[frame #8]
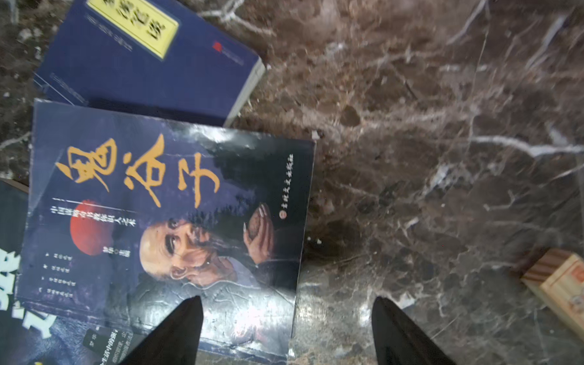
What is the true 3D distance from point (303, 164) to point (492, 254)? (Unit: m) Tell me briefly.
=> That's roughly 0.148 m.
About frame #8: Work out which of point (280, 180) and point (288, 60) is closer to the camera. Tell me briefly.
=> Pretty sure it's point (280, 180).
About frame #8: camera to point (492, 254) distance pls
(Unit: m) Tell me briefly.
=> Roughly 0.160 m.
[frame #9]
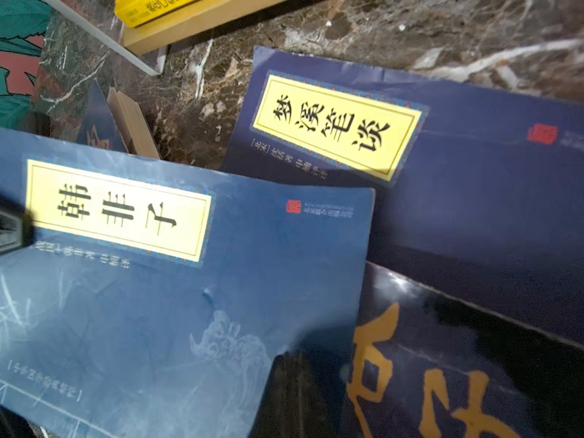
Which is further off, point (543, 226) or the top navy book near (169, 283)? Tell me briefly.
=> The top navy book near (169, 283) is the farther one.
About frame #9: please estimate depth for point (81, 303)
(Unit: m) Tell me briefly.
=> It's roughly 0.122 m from the lens.
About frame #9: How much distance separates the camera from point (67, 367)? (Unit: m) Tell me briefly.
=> Its depth is about 0.119 m.
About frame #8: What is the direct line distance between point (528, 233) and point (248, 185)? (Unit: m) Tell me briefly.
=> They're about 0.200 m apart.
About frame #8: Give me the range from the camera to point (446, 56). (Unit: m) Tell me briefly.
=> Depth: 0.173 m.
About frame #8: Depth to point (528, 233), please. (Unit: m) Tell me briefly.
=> Roughly 0.159 m.
